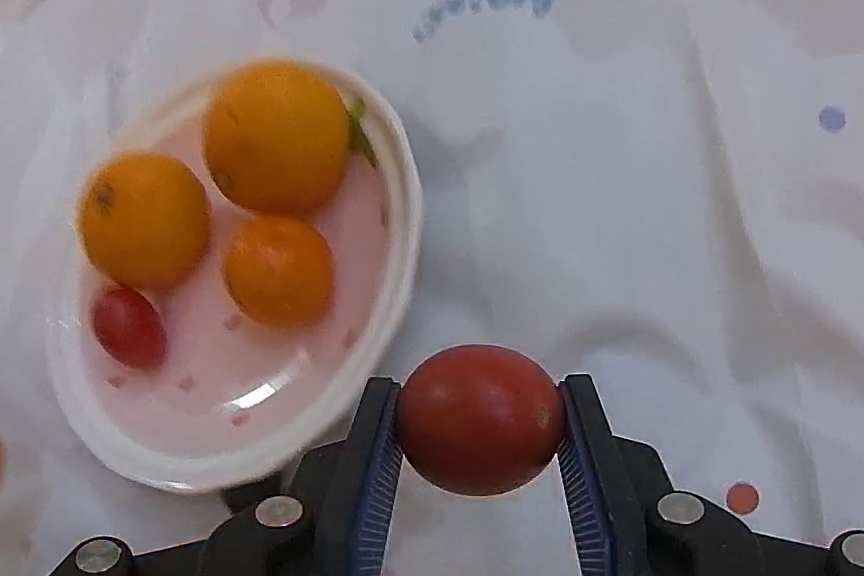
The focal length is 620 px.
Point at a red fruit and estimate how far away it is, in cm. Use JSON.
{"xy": [479, 411], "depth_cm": 10.2}
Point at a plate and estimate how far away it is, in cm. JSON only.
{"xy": [240, 397], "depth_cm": 23.2}
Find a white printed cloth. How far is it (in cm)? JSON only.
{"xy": [834, 45], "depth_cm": 20.0}
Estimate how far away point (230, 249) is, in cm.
21.8
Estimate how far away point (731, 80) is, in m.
0.211
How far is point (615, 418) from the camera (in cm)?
18.4
